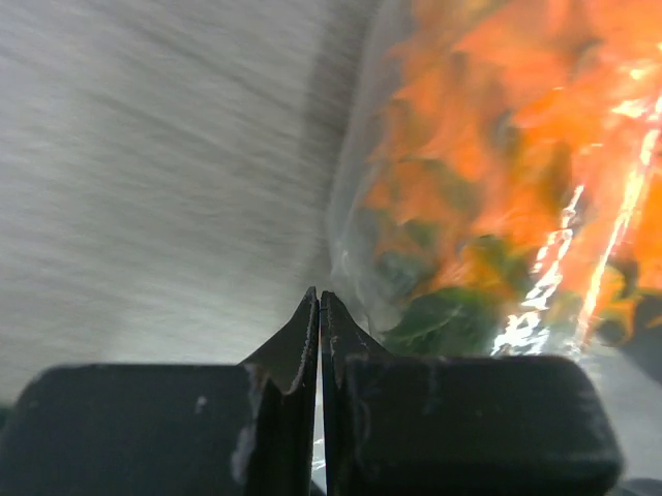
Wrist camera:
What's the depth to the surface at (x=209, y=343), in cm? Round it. Roughly 18 cm.
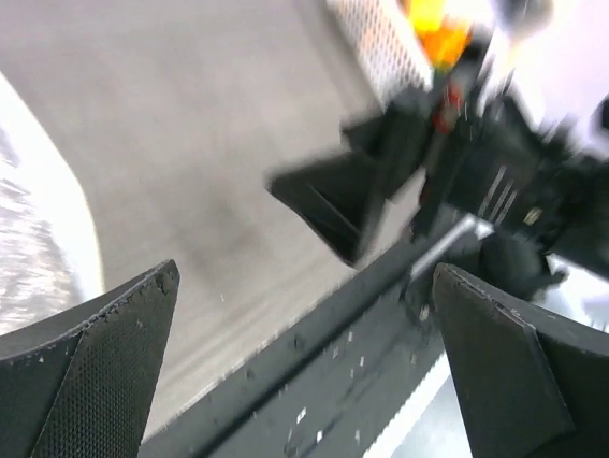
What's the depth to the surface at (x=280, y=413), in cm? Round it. Roughly 38 cm.
